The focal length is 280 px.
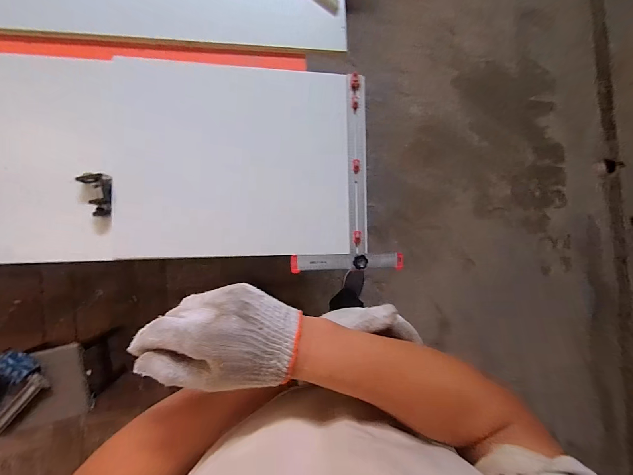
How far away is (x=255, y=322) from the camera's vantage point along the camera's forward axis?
0.254m

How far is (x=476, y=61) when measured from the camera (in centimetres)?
154.5

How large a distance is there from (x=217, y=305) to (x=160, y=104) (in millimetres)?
886

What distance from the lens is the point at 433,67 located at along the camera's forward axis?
5.518 feet

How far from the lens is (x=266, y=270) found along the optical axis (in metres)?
1.442

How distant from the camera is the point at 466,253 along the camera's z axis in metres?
1.692

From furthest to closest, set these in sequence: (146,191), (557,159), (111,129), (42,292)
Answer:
(557,159) > (42,292) > (146,191) > (111,129)

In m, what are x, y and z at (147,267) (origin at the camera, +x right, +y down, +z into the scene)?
(-0.823, 0.144, 1.385)

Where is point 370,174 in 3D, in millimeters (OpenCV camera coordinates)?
(310, -365, 1648)

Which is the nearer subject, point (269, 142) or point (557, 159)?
point (269, 142)

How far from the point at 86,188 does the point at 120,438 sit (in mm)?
809

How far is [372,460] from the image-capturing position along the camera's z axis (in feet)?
0.813

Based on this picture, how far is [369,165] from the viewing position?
64.45 inches

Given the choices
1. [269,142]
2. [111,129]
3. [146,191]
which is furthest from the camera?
[269,142]

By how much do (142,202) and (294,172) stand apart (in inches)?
19.96

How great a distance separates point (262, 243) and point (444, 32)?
1.546 meters

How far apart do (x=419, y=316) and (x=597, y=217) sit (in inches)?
56.90

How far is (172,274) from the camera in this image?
4.616 feet

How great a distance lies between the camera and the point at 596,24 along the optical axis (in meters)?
1.721

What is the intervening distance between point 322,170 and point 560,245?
65.69 inches

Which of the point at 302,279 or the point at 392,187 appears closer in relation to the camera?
the point at 302,279

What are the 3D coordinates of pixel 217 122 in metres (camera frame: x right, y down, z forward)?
(-0.337, -0.392, 0.970)

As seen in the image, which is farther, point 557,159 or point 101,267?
point 557,159
